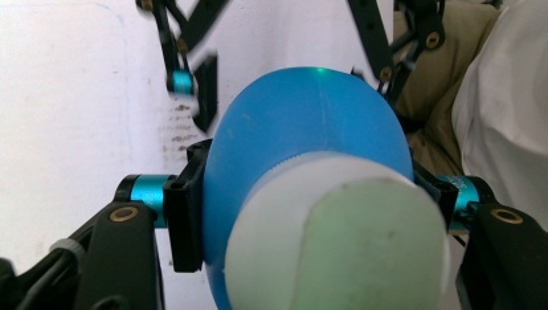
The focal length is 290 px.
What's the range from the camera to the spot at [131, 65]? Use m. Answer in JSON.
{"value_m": 0.319}

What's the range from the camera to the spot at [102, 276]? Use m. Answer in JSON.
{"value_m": 0.054}

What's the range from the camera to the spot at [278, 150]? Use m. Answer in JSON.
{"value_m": 0.075}

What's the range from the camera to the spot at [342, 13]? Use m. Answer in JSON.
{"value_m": 0.319}

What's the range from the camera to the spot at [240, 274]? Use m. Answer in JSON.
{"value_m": 0.062}

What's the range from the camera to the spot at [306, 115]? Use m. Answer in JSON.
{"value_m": 0.079}

